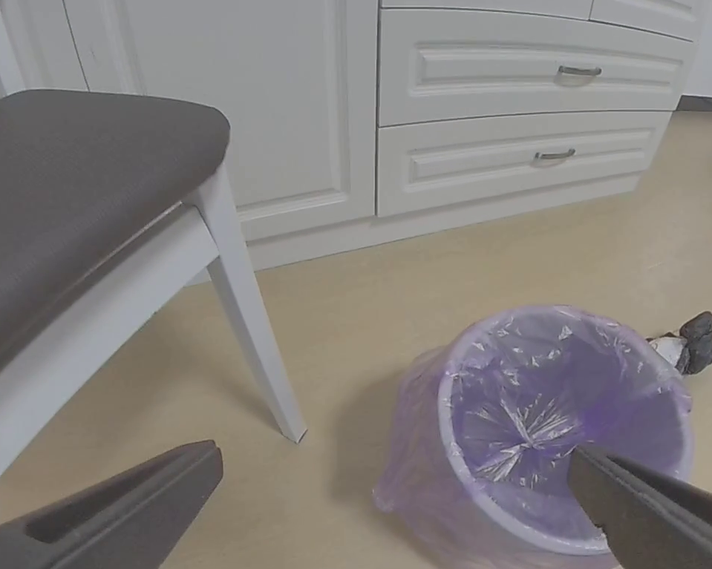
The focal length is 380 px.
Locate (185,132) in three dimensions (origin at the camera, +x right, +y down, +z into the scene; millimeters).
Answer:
(-95, -82, 195)

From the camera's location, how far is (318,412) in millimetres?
544

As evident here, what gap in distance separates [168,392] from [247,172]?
0.365 m

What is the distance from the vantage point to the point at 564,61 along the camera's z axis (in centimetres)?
56.7

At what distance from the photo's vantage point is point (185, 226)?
22.9cm

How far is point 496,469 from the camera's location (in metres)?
0.325

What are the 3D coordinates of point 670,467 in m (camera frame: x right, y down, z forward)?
(0.253, 0.156, 0.237)

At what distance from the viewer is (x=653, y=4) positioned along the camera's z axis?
50.8 cm

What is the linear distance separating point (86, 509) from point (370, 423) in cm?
50.0

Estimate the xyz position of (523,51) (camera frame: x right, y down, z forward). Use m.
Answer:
(0.275, -0.390, 0.538)

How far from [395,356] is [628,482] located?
54.9 centimetres

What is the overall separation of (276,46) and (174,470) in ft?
1.709

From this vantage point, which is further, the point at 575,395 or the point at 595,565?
the point at 575,395

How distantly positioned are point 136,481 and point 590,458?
0.337ft

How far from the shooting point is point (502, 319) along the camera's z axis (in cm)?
33.9

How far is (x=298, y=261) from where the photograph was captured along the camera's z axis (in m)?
0.758

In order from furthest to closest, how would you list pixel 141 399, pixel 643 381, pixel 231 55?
pixel 141 399, pixel 231 55, pixel 643 381

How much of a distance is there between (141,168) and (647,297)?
0.849 metres

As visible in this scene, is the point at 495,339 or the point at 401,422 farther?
the point at 401,422

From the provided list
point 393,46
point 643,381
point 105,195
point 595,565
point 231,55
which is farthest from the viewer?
point 393,46

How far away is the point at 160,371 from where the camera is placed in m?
0.594

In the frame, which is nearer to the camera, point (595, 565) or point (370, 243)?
point (595, 565)

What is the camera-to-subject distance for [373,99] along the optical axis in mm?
546
